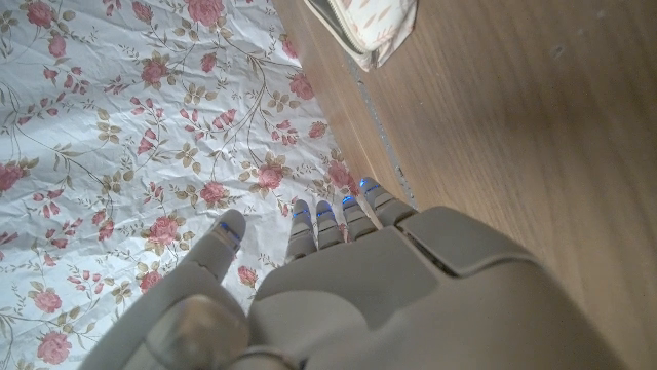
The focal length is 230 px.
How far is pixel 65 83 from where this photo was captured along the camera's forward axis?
491mm

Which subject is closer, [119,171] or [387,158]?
[387,158]

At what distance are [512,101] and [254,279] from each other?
0.481m

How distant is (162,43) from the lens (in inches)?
20.08

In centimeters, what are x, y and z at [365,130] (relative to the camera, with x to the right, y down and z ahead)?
(6.1, -7.9, 32.8)

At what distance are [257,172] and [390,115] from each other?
0.337m

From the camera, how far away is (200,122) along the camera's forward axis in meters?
0.500

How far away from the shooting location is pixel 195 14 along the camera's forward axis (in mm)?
512

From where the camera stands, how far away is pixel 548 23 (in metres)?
0.093

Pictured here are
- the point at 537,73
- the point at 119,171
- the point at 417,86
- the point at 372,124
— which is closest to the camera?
the point at 537,73

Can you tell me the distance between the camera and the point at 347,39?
0.184 meters

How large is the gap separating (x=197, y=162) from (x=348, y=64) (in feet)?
1.250

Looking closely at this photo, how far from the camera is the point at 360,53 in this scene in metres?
0.184

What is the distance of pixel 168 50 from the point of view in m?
0.512

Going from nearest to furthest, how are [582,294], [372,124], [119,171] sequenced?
1. [582,294]
2. [372,124]
3. [119,171]

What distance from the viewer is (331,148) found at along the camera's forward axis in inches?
20.98

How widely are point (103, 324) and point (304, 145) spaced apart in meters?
0.531

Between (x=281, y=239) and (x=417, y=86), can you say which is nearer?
(x=417, y=86)

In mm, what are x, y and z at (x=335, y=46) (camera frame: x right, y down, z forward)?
(15, -172, 300)

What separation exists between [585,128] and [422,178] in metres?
0.143

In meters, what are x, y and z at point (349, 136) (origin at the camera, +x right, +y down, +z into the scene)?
(0.048, -0.090, 0.418)

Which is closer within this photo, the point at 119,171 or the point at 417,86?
the point at 417,86

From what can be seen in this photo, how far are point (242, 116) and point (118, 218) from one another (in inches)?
12.48
